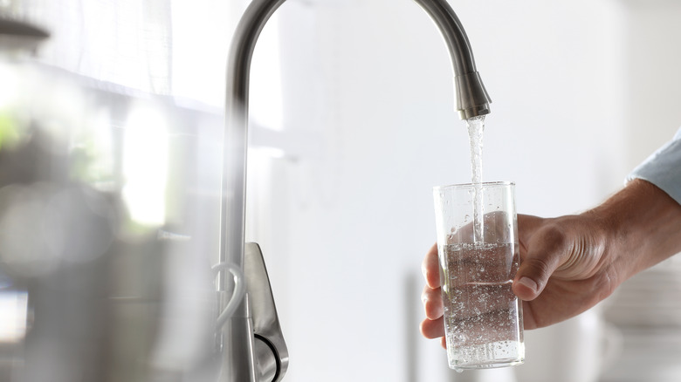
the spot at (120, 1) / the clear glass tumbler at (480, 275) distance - 334 mm.
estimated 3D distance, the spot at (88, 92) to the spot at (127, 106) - 24 mm.
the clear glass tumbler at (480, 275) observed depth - 714 mm.
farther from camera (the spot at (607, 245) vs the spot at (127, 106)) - The spot at (607, 245).
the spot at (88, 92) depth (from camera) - 554 mm.
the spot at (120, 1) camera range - 583 mm.
